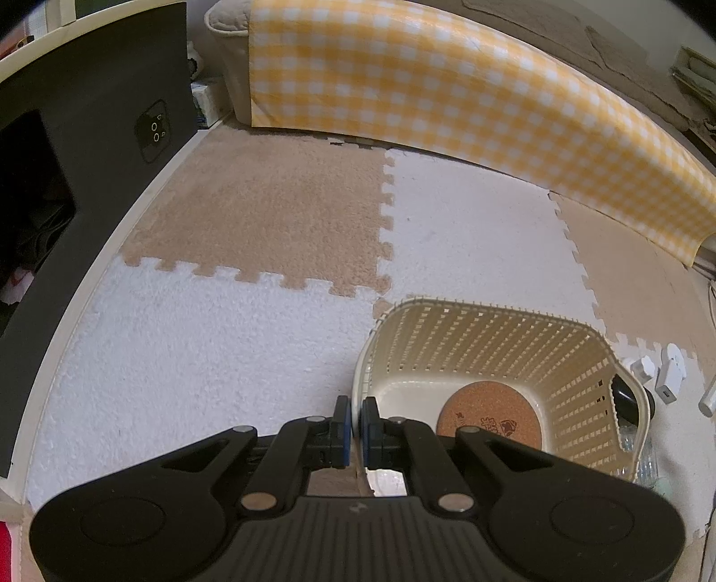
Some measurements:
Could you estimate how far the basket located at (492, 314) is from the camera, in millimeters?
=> Estimated at 211 millimeters.
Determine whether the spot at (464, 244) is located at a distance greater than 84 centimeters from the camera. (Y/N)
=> N
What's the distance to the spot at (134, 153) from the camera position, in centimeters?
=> That's 30.6 centimeters.
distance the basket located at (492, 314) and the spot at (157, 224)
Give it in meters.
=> The distance is about 0.364 meters.
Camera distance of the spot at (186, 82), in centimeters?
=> It's 35.2 centimeters away.
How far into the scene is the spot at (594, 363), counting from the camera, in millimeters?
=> The camera is 214 millimeters from the spot at (594, 363).
